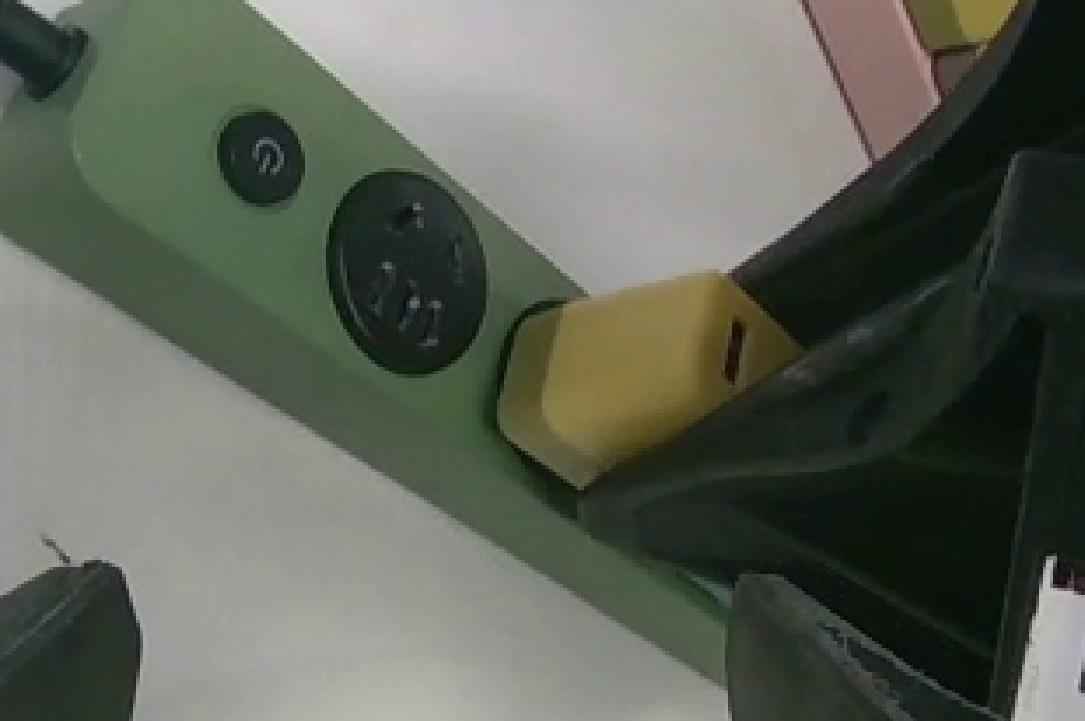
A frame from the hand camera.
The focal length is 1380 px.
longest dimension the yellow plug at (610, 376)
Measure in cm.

approximately 5.0 cm

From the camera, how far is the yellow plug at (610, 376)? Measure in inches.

approximately 9.1 in

